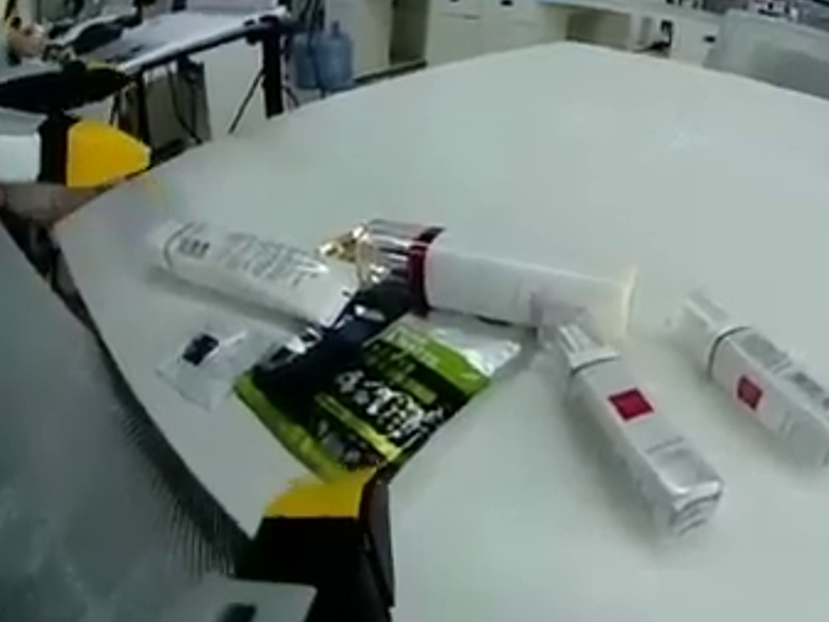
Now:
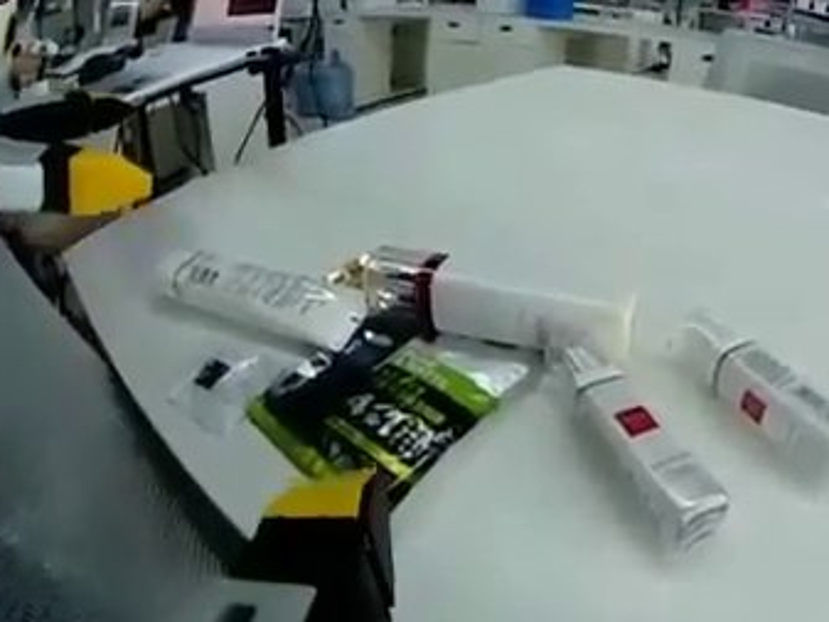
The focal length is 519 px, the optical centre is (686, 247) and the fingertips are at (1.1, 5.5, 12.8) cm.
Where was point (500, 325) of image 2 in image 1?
[494, 302]
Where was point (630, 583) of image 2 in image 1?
[621, 570]
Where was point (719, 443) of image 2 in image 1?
[714, 426]
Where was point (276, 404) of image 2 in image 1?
[265, 380]
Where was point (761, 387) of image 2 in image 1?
[757, 373]
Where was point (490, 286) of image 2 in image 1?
[485, 261]
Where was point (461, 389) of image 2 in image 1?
[452, 367]
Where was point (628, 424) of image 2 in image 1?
[622, 407]
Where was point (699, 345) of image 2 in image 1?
[696, 326]
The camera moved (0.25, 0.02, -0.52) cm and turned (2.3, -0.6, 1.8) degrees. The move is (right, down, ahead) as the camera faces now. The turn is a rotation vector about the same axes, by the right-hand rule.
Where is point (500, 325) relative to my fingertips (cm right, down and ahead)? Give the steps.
In image 1: (494, 302)
Lens distortion: small
With the camera's turn undone = (494, 302) rotated by (-2.3, 0.6, -1.8) degrees = (501, 329)
Parallax in y = 329 - 325 = 4 px, too small to triangulate
Depth by eye ≈ 27.2 cm
Right of the camera ≈ -10.3 cm
Down from the camera ≈ 4.3 cm
From the fingertips = (right, down, depth) - fingertips = (-10.3, 4.3, 27.2) - (1.1, 5.5, 12.8) = (-11.4, -1.2, 14.4) cm
Between the fingers? no
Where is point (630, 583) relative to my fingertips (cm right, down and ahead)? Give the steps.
In image 1: (621, 570)
Lens distortion: too large to triangulate
Depth by eye ≈ 16.9 cm
Right of the camera ≈ -2.1 cm
Down from the camera ≈ 13.0 cm
From the fingertips = (right, down, depth) - fingertips = (-2.1, 13.0, 16.9) - (1.1, 5.5, 12.8) = (-3.2, 7.5, 4.1) cm
Between the fingers? no
